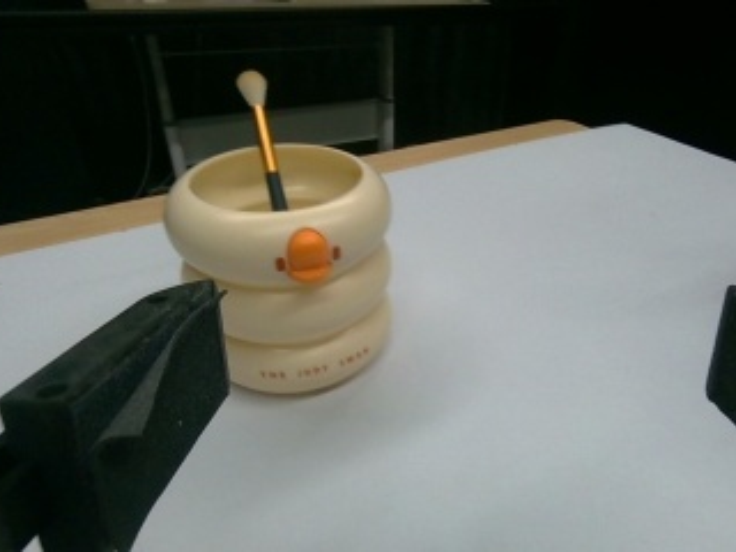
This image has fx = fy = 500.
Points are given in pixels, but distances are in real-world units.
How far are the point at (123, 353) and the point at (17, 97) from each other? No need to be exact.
approx. 5 feet

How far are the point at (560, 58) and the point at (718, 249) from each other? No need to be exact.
approx. 4 feet

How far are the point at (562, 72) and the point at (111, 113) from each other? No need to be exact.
approx. 5 feet

